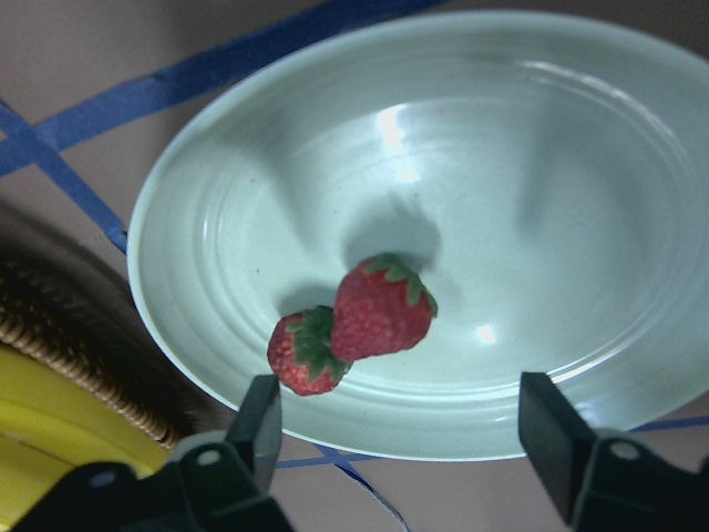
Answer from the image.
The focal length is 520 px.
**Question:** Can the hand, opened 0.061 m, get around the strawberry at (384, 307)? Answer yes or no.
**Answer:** yes

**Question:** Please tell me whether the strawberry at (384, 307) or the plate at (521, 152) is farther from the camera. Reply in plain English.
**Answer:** The farther one is the strawberry.

